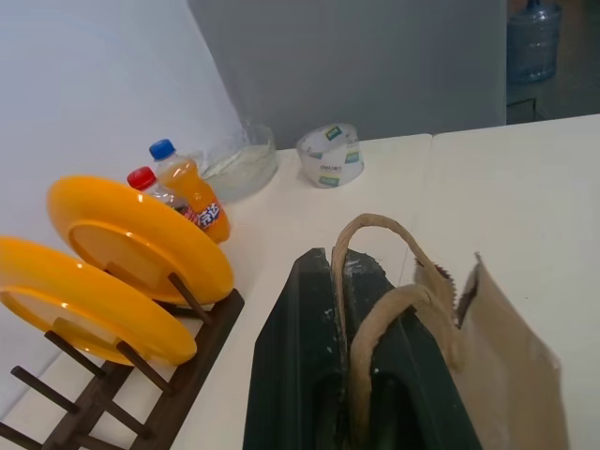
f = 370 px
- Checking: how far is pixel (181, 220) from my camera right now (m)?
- Pixel (181, 220) sits about 0.300m away.
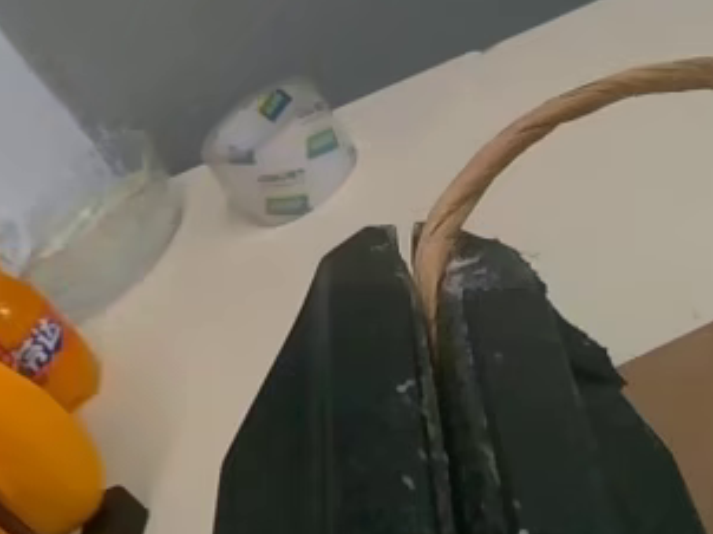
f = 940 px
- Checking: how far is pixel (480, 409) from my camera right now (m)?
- Pixel (480, 409) sits about 0.067m away.
